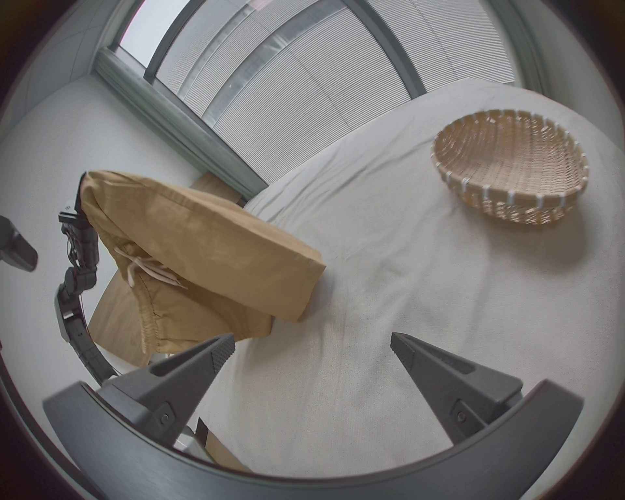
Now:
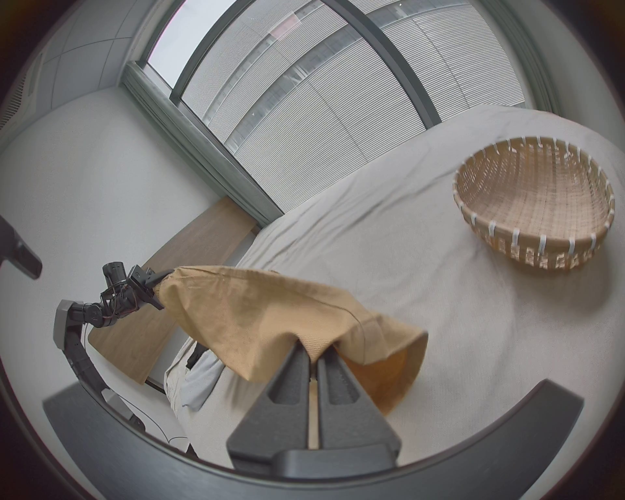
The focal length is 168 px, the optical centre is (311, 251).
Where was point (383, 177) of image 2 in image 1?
[367, 145]
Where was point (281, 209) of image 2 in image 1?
[265, 181]
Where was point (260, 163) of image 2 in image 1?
[241, 135]
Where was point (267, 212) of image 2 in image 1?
[251, 185]
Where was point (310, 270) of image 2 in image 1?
[299, 234]
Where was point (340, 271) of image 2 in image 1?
[328, 232]
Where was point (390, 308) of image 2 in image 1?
[376, 260]
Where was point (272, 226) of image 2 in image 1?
[258, 197]
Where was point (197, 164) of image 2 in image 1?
[175, 141]
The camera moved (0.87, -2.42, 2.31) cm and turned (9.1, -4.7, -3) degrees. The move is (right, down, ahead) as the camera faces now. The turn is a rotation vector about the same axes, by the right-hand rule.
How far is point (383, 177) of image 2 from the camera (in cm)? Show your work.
Match in image 1: (367, 145)
Lens distortion: too large to triangulate
Depth by eye: about 62.4 cm
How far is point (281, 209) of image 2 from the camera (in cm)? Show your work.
Match in image 1: (265, 181)
Lens distortion: small
Corrected for the turn = (265, 181) rotated by (-9.1, 4.7, 3) degrees = (284, 210)
Parallax in x = 284 - 281 = 3 px, too small to triangulate
Depth by eye: about 154.9 cm
